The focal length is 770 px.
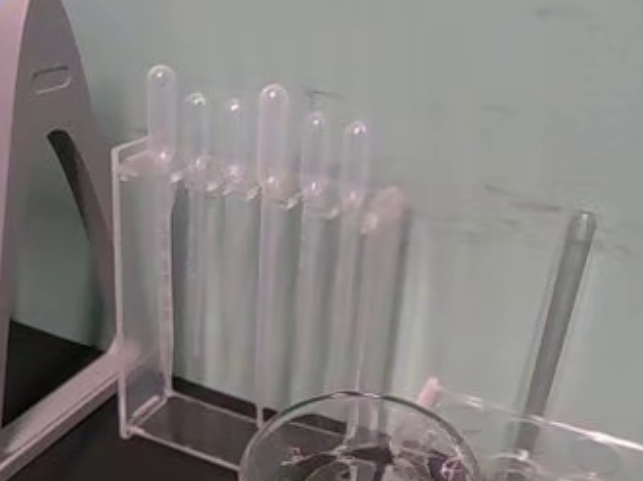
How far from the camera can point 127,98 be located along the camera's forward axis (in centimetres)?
49.0

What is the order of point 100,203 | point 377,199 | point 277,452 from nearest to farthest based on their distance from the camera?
point 277,452 → point 377,199 → point 100,203

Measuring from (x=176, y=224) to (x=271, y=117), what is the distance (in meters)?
0.125

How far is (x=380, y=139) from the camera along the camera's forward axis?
16.75 inches

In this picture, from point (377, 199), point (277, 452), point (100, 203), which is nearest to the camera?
point (277, 452)

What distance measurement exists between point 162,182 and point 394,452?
0.977 feet

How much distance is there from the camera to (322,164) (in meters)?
0.394

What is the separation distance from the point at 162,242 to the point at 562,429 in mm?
250

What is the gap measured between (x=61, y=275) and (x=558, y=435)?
0.365 m

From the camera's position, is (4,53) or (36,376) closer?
(4,53)

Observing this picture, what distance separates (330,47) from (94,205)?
0.570 feet

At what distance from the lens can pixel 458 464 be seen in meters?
0.154

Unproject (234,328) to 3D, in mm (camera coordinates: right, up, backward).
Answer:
(-57, -57, -503)

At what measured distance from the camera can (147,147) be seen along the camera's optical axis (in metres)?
0.429

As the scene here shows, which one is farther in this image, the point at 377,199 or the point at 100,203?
the point at 100,203

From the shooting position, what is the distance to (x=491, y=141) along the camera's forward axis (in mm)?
398

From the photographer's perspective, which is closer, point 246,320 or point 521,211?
point 521,211

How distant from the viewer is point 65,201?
1.783 feet

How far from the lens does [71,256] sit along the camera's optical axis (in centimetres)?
56.0

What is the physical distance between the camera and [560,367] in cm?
42.3

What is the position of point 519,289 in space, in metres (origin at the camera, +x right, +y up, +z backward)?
(0.108, -0.027, -0.419)

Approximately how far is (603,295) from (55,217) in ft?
1.229

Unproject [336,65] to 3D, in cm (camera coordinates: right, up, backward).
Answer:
(0.8, 9.6, -42.1)
